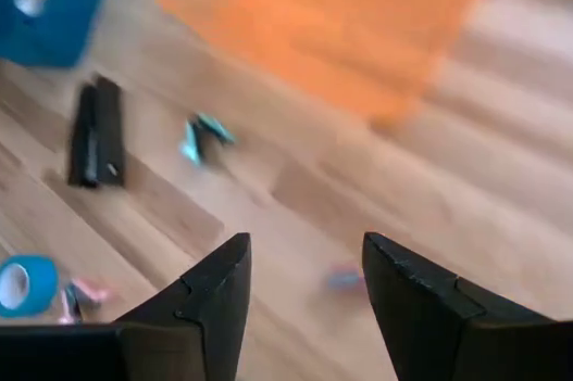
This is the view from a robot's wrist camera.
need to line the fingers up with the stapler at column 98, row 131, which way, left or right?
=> Left
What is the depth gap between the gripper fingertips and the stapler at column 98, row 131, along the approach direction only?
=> 0.253 m
